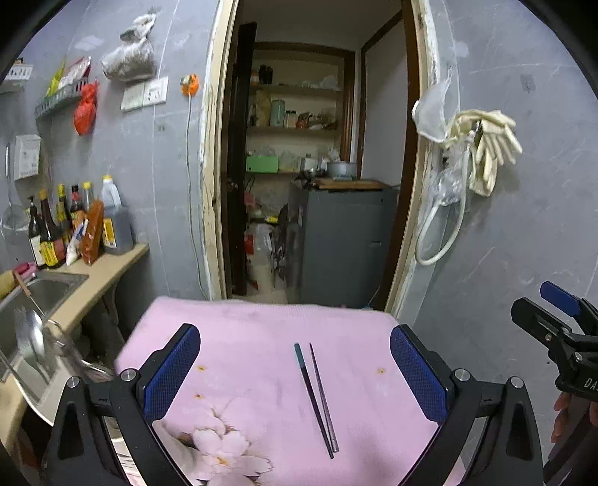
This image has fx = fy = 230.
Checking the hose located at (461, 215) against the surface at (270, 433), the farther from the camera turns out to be the hose located at (461, 215).
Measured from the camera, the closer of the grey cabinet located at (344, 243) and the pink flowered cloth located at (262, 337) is the pink flowered cloth.
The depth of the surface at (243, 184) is 143.4 centimeters.
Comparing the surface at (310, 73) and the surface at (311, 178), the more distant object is the surface at (310, 73).
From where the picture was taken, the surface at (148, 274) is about 69.7 centimeters away.
